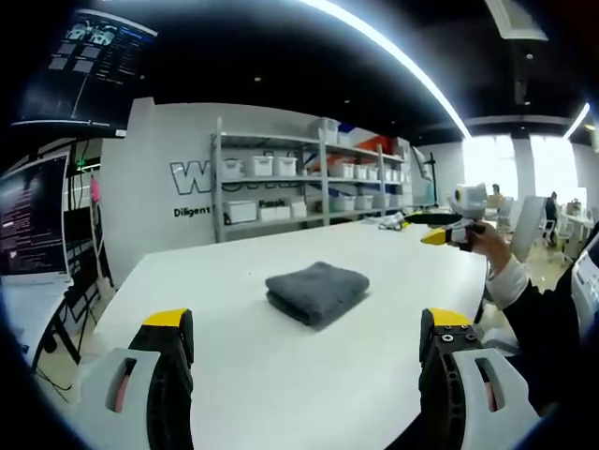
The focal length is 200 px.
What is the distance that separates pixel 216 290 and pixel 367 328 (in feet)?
1.331

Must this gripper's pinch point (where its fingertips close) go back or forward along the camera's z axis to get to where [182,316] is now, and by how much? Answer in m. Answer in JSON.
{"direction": "back", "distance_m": 0.030}

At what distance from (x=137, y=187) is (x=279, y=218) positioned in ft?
7.106

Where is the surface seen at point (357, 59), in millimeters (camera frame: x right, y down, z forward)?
(736, -2239, 1933)

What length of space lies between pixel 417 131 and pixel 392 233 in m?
4.973

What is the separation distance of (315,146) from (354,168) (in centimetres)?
83.7

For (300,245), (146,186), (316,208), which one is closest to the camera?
(300,245)

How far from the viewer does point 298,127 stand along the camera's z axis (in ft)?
11.296

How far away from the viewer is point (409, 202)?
190.33 inches

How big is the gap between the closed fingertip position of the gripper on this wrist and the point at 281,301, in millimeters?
302

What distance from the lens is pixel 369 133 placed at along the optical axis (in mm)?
4581

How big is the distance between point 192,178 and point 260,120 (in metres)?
1.504

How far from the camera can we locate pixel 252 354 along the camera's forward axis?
260mm

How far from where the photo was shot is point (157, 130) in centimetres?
206.6

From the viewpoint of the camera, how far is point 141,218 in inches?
81.82

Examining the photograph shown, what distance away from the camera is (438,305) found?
33.6 cm

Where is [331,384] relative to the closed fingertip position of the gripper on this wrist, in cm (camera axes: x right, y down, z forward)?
(4.0, 15.9, 7.1)

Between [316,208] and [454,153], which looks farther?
[454,153]

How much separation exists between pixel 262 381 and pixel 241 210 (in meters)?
2.530

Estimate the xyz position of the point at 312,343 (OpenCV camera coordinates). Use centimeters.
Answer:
(1.5, 19.9, 29.0)

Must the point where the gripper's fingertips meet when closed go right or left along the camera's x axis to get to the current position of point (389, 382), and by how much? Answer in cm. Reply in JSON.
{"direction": "right", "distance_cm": 11.7}

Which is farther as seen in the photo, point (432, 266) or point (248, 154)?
point (248, 154)

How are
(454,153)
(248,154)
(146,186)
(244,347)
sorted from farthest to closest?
(454,153), (248,154), (146,186), (244,347)

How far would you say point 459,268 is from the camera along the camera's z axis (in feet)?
1.615

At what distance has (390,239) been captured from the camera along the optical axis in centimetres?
98.6

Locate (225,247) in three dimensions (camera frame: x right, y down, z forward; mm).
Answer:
(-425, 123, 1021)
